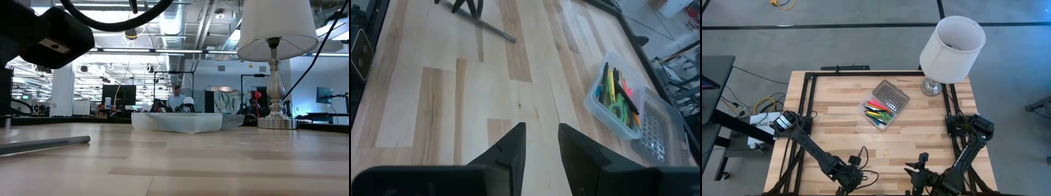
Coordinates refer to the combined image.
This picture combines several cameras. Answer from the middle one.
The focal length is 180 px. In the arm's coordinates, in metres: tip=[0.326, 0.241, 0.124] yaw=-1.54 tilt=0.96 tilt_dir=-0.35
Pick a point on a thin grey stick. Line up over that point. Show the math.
Thin grey stick: at (489, 28)
Spot straight below the gripper: (481, 163)
Gap right in the image ≈ -0.012 m (measured parallel to the ground, though from here the point appears right of the landing spot)
Gap up in the image ≈ 0.249 m
Image right, in the arm's axes = (cos(yaw), sin(yaw)) = (cos(-1.54), sin(-1.54)) = (0.031, -1.000)
Image up, in the arm's axes = (-sin(yaw), cos(yaw)) = (1.000, 0.031)
Move = gap right × image right + gap up × image up = -0.012 × (0.031, -1.000) + 0.249 × (1.000, 0.031) = (0.249, 0.020) m
New position = tip + move = (0.326, 0.241) + (0.249, 0.020) = (0.575, 0.261) m
Distance to move = √(0.249² + 0.020²) = 0.250 m
Lined up before moving (within 0.02 m)? 0.250 ≥ 0.02, so no
